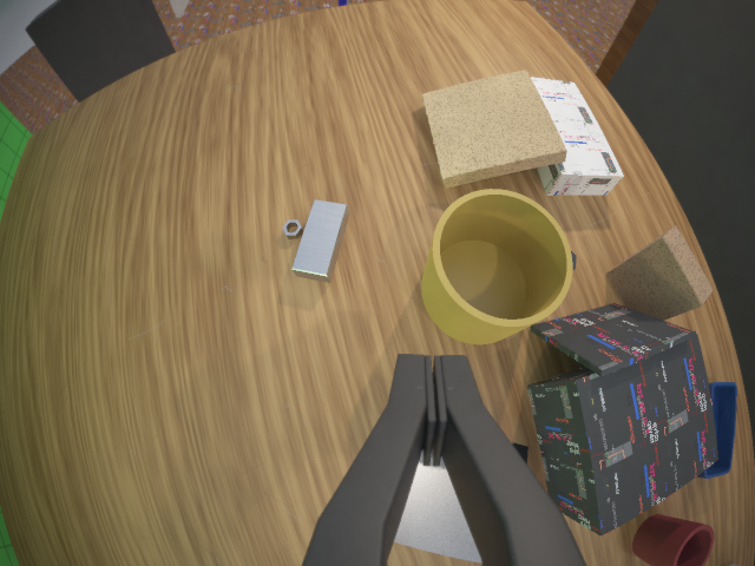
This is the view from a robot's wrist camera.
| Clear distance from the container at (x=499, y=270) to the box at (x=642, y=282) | 3 in |
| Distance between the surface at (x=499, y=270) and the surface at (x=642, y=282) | 4 in |
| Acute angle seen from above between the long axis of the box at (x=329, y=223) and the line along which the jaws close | 82° |
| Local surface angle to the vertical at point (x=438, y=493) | 57° |
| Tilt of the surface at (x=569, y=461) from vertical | 0° |
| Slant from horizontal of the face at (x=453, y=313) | 90° |
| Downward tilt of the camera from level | 72° |
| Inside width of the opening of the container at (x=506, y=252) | 3 in |
